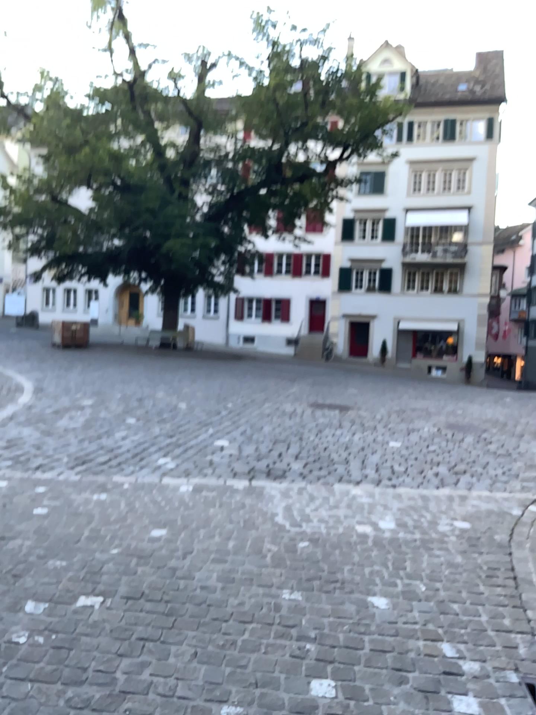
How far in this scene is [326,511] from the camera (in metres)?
4.28

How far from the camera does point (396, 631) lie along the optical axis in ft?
8.82

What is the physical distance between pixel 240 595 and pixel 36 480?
209cm

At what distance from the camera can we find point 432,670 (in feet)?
7.92

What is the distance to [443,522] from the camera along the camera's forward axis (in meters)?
4.15

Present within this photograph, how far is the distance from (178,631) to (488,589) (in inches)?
65.9

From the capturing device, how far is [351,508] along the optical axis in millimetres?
4375

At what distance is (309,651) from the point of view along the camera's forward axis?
2.48m

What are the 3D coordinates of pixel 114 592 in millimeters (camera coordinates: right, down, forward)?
(-723, 1149, 2850)

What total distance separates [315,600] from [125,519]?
145 cm

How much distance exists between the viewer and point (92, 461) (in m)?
4.89

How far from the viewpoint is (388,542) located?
12.4 feet

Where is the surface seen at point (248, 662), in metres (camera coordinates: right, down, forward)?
(-0.07, 1.22, 2.35)

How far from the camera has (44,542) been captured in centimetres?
337

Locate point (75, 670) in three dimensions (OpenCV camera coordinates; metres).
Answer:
(-0.71, 1.18, 2.22)
